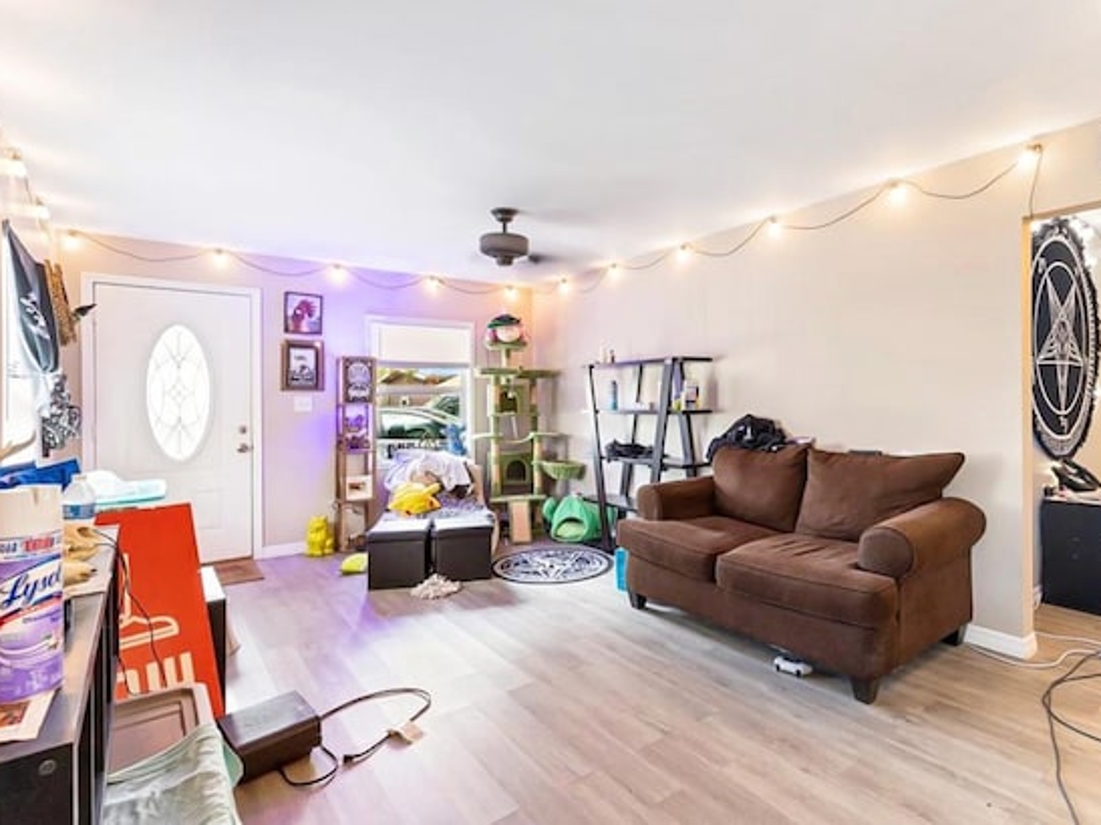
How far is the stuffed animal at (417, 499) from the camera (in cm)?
447.7
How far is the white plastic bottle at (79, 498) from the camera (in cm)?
161.9
